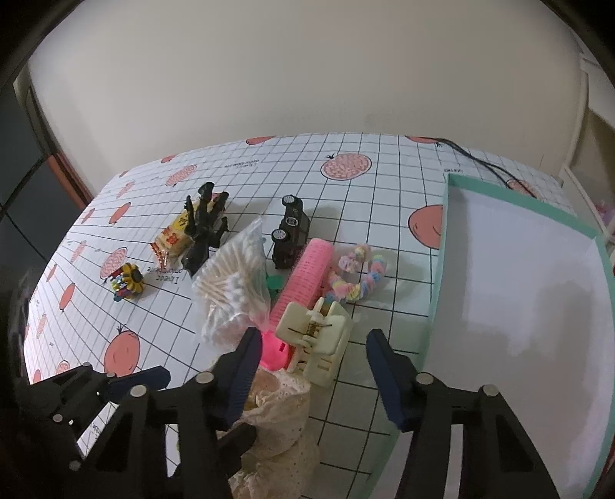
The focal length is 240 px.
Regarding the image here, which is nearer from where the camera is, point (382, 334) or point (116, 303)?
point (382, 334)

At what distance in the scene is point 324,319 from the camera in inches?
5.22

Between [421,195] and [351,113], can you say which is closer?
[421,195]

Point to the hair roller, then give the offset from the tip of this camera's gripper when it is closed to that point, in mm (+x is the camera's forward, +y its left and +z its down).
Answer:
(308,280), offset (35, 4, -29)

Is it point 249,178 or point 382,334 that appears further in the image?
point 249,178

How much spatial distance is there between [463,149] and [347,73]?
0.245m

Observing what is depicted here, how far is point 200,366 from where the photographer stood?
0.165 metres

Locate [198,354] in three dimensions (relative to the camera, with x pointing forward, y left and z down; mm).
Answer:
(172, 94, 70)

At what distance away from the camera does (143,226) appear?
0.308 m

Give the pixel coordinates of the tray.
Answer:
[519, 299]

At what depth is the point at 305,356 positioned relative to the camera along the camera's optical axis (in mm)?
132

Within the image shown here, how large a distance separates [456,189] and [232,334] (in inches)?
9.62

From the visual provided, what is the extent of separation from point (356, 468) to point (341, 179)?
28.3cm

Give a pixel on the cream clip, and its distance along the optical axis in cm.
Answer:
(315, 342), 12.7 cm

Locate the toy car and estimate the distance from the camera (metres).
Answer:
(290, 234), 0.189 metres

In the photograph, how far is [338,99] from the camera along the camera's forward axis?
0.365 metres

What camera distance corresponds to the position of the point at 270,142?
0.372 meters

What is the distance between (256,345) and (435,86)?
464 mm

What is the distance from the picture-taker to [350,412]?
0.131 meters

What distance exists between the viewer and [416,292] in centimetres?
17.0

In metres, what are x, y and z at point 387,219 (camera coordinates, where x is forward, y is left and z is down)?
(0.219, -0.074, -0.050)
